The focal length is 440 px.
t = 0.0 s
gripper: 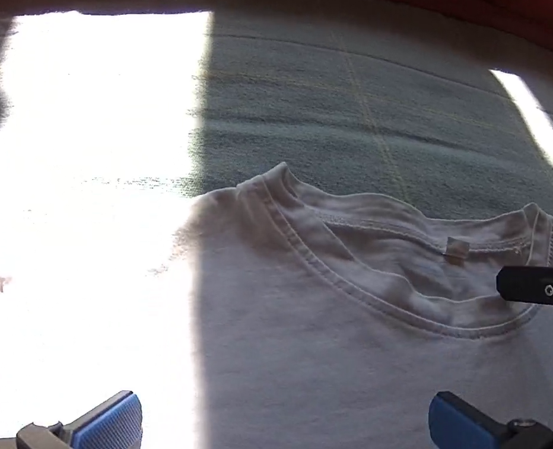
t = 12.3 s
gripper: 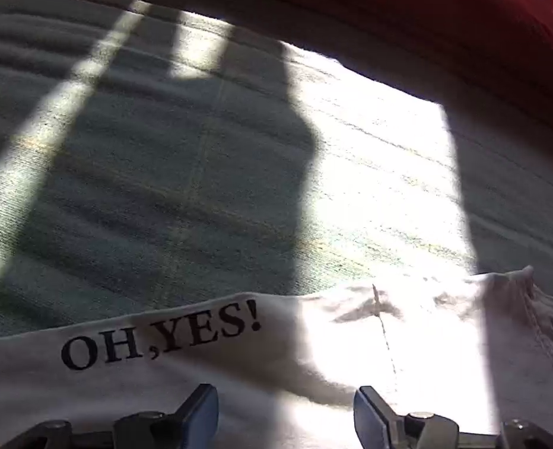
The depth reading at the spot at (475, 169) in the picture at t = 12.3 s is 371 millimetres.
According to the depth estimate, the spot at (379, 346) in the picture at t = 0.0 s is 182 millimetres from the camera.
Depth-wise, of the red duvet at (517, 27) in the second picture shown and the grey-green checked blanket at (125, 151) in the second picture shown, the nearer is the grey-green checked blanket.
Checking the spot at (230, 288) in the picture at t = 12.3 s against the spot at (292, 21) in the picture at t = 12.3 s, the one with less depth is the spot at (230, 288) in the picture at t = 12.3 s.
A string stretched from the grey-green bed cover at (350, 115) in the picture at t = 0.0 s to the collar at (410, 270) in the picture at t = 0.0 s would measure 127 millimetres.
